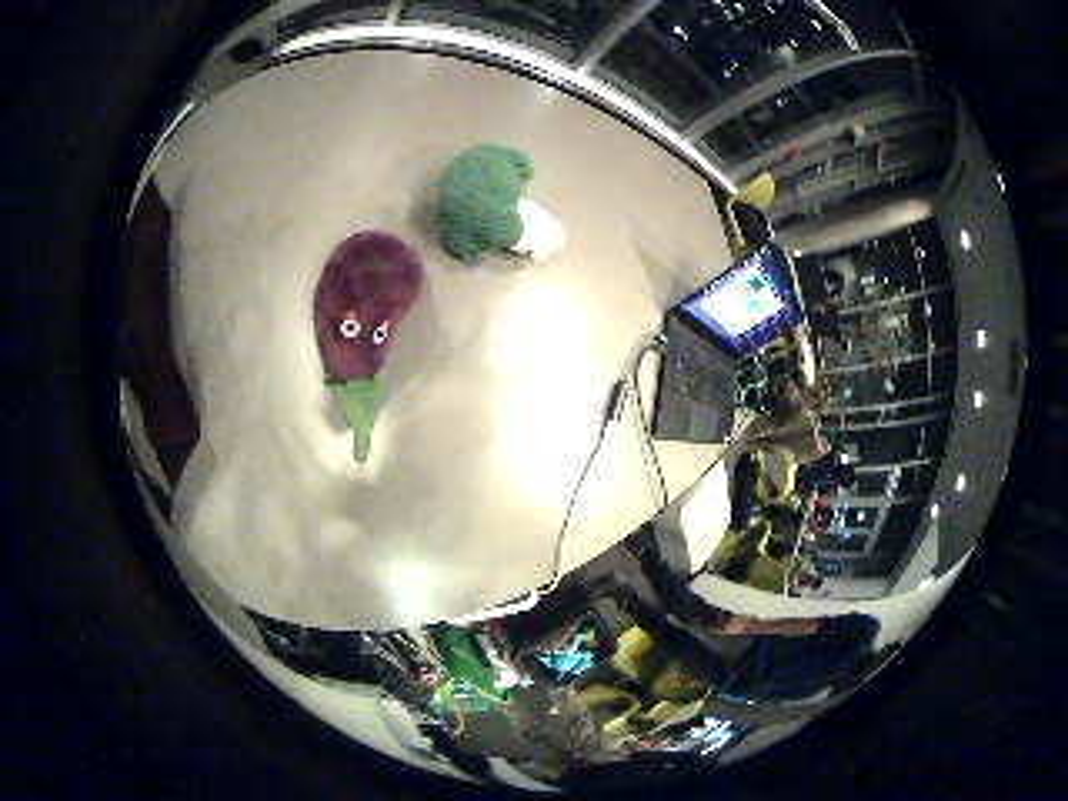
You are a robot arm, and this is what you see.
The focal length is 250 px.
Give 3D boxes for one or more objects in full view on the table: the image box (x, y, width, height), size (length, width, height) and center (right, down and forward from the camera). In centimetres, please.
1. green broccoli plush toy: [437, 144, 97, 116]; [12.6, 9.0, 9.3]; [-7.0, -21.1, 22.0] cm

